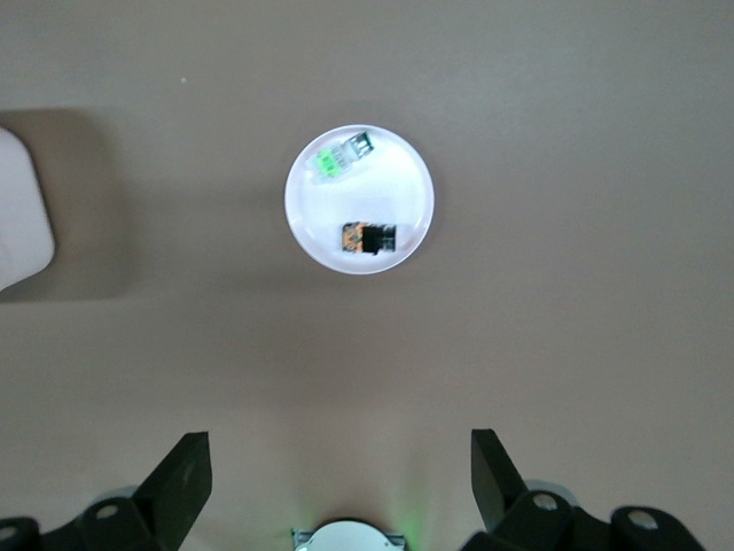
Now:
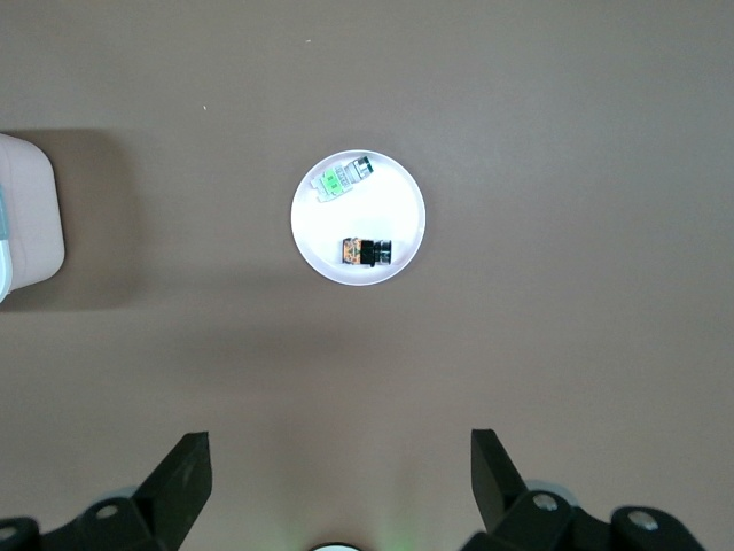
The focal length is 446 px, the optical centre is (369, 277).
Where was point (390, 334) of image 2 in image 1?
[397, 322]
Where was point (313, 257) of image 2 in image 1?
[311, 245]
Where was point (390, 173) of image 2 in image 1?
[393, 150]
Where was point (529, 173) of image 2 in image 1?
[552, 146]
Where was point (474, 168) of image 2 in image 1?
[488, 141]
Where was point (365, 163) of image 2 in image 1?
[364, 140]
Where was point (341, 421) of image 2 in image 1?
[348, 408]
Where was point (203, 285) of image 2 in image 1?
[199, 274]
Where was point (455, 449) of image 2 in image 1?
[466, 435]
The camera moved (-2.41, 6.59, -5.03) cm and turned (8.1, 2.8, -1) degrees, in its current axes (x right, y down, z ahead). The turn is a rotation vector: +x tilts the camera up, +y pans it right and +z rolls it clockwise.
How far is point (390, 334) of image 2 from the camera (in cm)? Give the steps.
In image 1: (397, 322)
Lens distortion: small
Corrected for the turn = (397, 322) rotated by (-8.1, -2.8, 1) degrees = (374, 387)
Disparity in y = 387 - 334 = 53 px
Pixels from centre = 387 - 277 = 110 px
Depth = (focal length * move down - pixels from centre * move ahead) / disparity = (446 * 6.59 - 110 * (-5.03)) / 53 = (2939.14 - (-553.3)) / 53 = 3492.44 / 53 = 65.9 cm
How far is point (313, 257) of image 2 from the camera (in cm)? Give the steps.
In image 1: (311, 245)
Lens distortion: small
Corrected for the turn = (311, 245) rotated by (-8.1, -2.8, 1) degrees = (289, 307)
Disparity in y = 307 - 257 = 50 px
Pixels from centre = 307 - 277 = 30 px
Depth = (focal length * move down - pixels from centre * move ahead) / disparity = (446 * 6.59 - 30 * (-5.03)) / 50 = (2939.14 - (-150.9)) / 50 = 3090.04 / 50 = 61.8 cm
